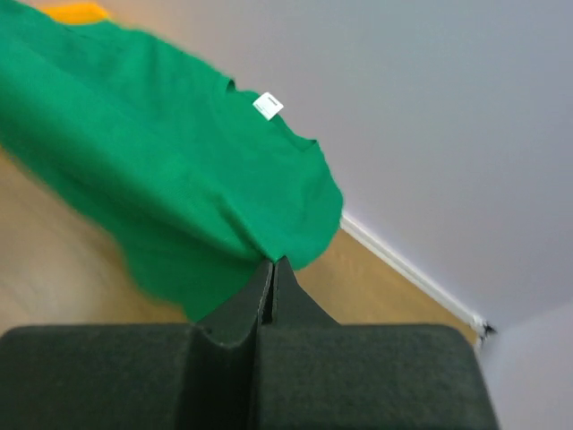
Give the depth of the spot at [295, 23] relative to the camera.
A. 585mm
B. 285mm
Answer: A.
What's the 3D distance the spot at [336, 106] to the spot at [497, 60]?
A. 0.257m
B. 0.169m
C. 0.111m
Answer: A.
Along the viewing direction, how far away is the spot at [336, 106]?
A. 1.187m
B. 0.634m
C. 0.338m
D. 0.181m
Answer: B.
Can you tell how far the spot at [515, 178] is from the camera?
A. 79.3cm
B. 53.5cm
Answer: B.
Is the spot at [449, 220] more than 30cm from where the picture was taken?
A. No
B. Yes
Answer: B.
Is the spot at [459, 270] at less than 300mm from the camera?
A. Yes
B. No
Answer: B.
